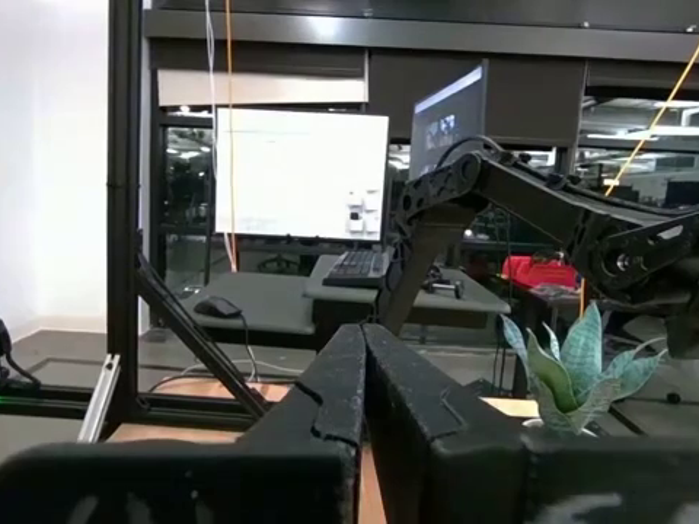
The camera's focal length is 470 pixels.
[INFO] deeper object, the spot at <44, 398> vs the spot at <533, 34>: The spot at <533, 34>
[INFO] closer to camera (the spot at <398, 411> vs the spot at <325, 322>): The spot at <398, 411>
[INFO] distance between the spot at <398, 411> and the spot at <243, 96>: 3806 millimetres
